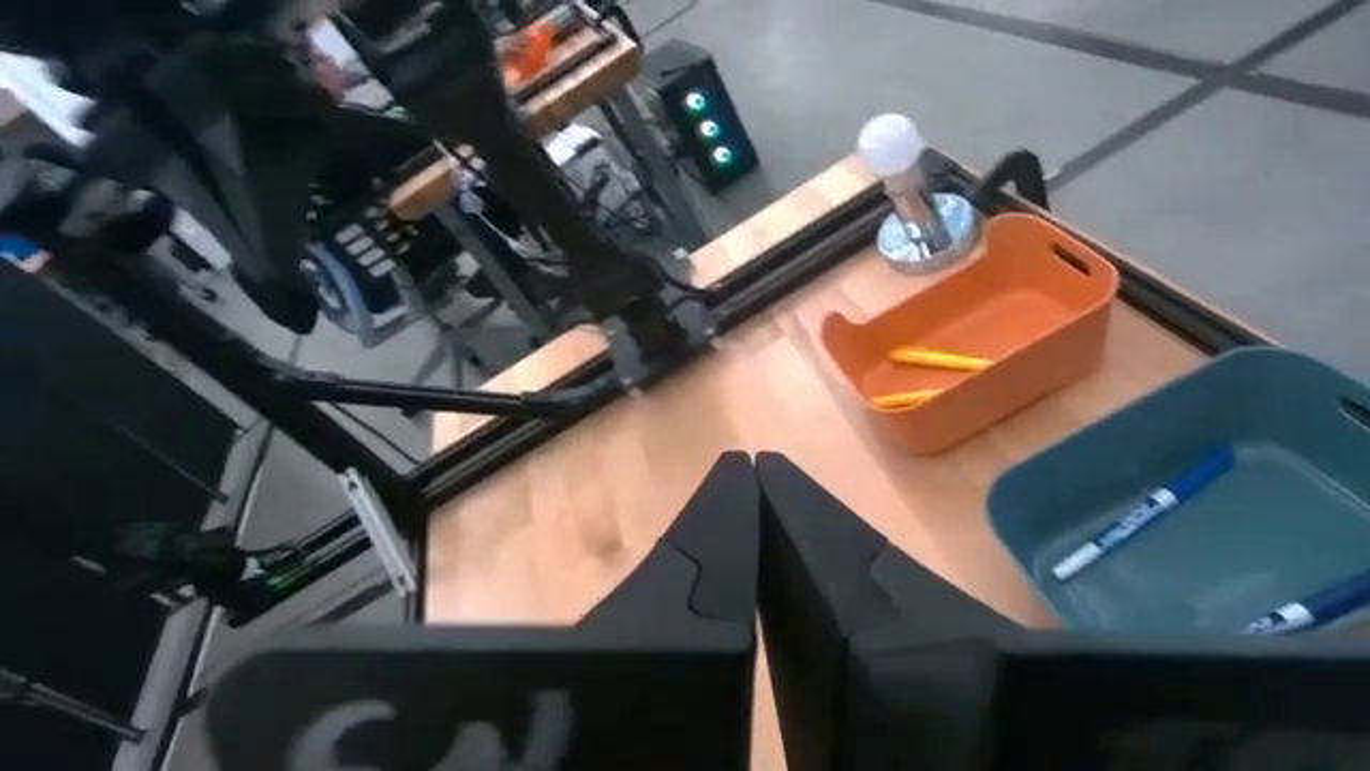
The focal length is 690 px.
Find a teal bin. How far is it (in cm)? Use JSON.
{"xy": [1174, 575], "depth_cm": 41.5}
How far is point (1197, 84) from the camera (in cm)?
199.4
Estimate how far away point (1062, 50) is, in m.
2.46
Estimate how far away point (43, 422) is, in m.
2.56
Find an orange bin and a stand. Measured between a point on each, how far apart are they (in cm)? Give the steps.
Orange bin: at (925, 371), depth ≈ 61.2 cm
Stand: at (904, 176), depth ≈ 65.7 cm
Gap in the image plane ≈ 18.7 cm
Depth gap = 65.7 − 61.2 = 4.5 cm
Straight-line distance = √(gap in the image plane² + depth gap²) = √(18.7² + 4.5²) = 19.2 cm
